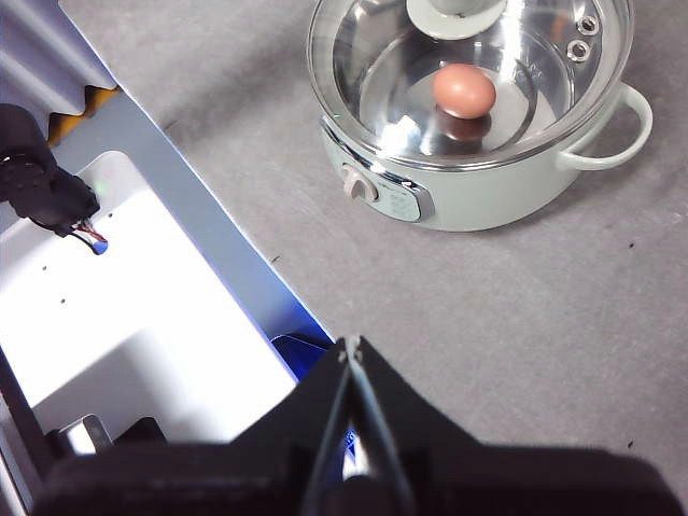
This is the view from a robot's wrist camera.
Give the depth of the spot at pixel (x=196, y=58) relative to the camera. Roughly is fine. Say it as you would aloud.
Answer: Fifty-nine centimetres.
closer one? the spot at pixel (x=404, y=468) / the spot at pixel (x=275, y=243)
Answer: The spot at pixel (x=404, y=468).
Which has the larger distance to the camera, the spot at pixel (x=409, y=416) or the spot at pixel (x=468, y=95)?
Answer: The spot at pixel (x=468, y=95).
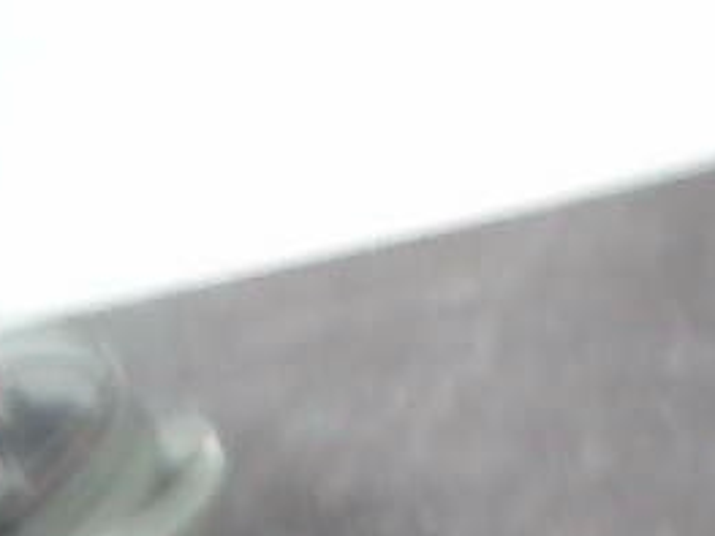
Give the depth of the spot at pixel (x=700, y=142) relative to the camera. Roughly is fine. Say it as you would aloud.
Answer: Seventy-nine centimetres.
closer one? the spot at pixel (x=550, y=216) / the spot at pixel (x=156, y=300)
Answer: The spot at pixel (x=550, y=216).
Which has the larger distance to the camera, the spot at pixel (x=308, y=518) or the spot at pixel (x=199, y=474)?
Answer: The spot at pixel (x=308, y=518).
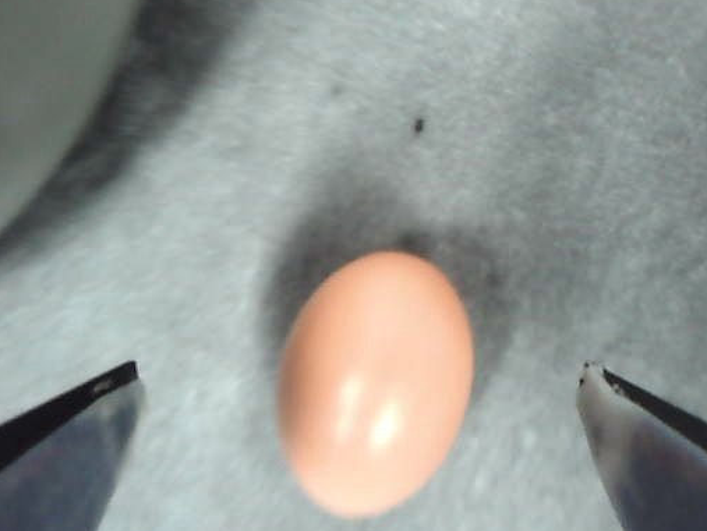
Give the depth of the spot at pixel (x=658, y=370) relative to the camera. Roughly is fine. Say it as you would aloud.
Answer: Sixteen centimetres.
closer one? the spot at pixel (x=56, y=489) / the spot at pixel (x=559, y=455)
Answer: The spot at pixel (x=56, y=489).
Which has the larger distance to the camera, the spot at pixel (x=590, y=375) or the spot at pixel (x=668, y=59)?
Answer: The spot at pixel (x=668, y=59).
